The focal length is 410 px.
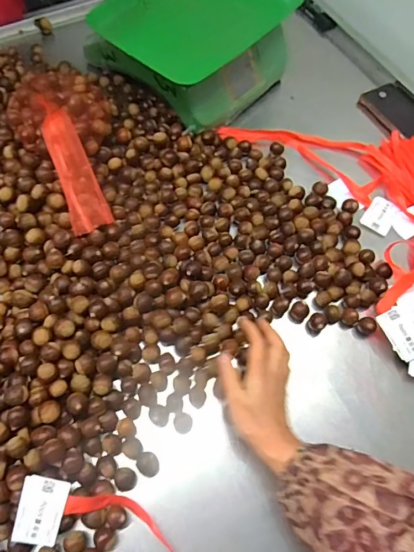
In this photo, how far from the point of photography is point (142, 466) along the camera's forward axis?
436 mm

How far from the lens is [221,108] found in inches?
25.64

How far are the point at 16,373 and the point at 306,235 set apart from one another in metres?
0.410

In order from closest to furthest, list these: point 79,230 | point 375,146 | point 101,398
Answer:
1. point 101,398
2. point 79,230
3. point 375,146

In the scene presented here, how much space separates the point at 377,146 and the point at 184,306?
41.6cm

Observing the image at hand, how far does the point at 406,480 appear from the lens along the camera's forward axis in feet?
1.111

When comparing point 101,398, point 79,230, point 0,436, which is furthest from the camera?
point 79,230

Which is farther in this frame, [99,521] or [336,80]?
[336,80]

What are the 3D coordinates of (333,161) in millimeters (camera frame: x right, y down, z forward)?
(201, -183, 673)

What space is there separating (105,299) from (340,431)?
32.2 cm

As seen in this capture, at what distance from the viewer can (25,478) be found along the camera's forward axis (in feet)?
1.283

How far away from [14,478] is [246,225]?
415mm

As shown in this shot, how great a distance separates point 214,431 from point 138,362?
0.122 meters

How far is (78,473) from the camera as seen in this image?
0.419m

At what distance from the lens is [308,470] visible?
1.236 feet

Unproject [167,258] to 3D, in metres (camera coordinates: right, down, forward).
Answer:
(-0.053, -0.022, 0.551)

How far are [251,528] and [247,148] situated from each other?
20.15 inches

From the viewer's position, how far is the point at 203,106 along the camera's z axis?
63.1cm

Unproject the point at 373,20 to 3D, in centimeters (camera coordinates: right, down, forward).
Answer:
(29.7, -45.7, 76.7)

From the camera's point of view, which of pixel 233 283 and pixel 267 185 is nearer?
pixel 233 283

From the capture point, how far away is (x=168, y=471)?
1.502 feet

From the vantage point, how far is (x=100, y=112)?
58.1cm

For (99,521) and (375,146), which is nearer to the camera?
(99,521)
